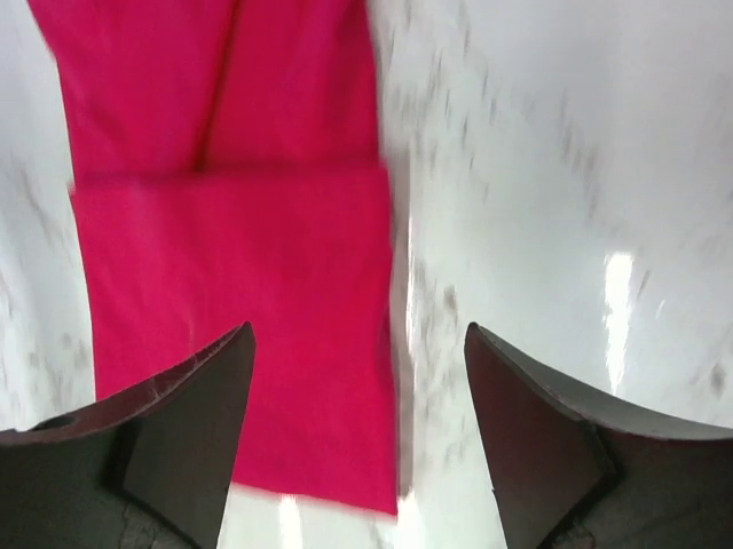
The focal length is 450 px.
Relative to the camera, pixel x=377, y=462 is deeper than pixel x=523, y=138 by 70 millimeters.
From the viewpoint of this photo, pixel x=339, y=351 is 277 millimeters away.
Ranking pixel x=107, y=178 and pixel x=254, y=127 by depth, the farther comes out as pixel x=107, y=178.
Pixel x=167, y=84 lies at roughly 278 millimeters from the camera.
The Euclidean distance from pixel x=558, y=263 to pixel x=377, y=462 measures 167 millimeters.
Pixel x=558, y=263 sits 224 millimeters from the camera.
